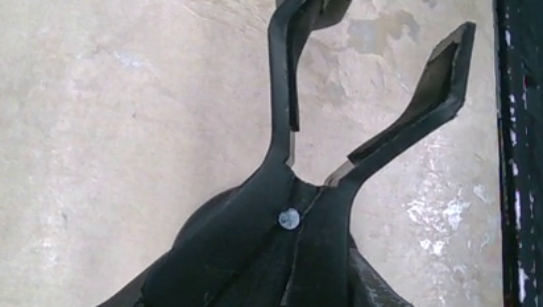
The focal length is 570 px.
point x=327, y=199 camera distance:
107 mm.
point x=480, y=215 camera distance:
335 mm.
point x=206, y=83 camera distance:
352 mm.
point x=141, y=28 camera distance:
361 mm.
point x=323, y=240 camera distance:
106 mm.
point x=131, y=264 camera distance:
320 mm.
